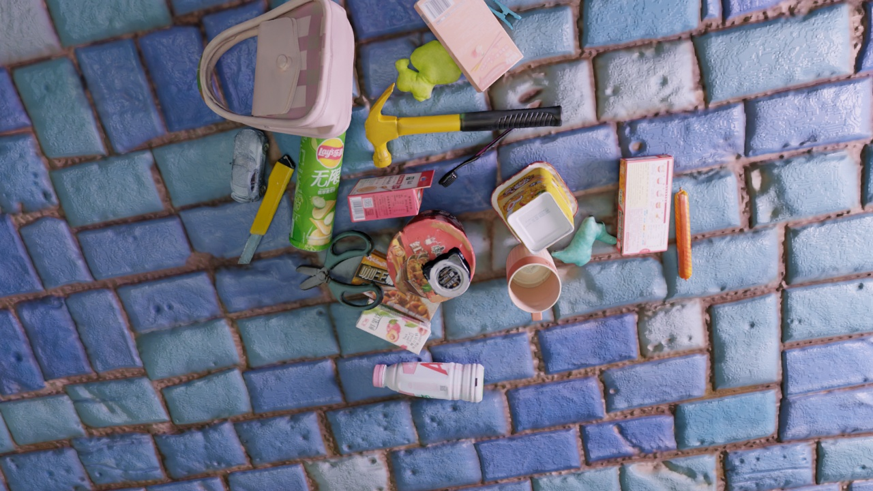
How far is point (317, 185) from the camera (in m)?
0.961
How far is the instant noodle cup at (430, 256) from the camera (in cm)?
100.6
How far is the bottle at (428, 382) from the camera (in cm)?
112.1
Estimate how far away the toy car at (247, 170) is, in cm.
100.7
